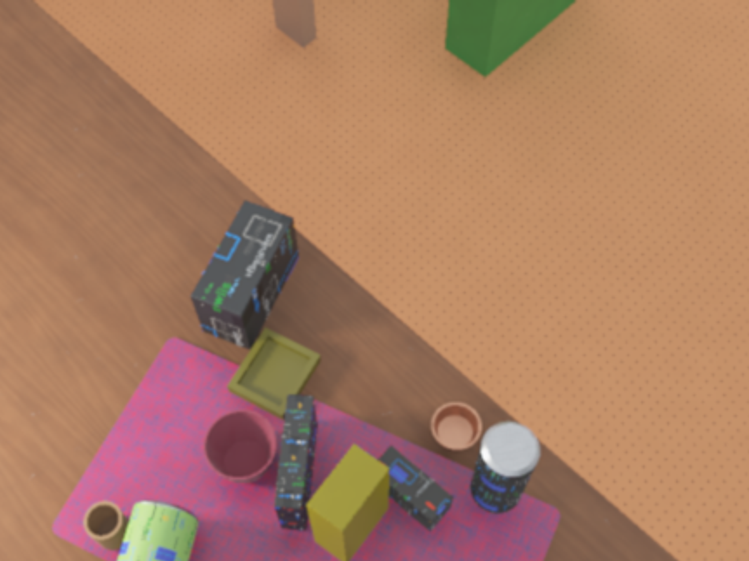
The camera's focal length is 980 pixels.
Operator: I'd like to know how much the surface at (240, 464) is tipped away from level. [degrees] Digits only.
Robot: 0
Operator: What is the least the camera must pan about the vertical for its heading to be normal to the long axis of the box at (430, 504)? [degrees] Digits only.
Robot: 41
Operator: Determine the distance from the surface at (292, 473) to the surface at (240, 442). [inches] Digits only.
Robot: 5
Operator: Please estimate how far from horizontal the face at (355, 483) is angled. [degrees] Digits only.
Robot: 0
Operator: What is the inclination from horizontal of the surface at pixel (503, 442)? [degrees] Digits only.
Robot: 0
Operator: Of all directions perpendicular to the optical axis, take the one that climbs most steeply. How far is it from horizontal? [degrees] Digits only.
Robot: 29
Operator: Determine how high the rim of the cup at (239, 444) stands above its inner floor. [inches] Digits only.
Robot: 2
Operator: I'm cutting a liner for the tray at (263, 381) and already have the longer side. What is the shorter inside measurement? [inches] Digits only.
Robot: 2
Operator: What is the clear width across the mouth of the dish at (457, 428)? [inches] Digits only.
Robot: 2
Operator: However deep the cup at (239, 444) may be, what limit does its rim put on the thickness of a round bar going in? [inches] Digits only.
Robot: 3
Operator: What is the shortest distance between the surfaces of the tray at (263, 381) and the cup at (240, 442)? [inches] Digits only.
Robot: 1
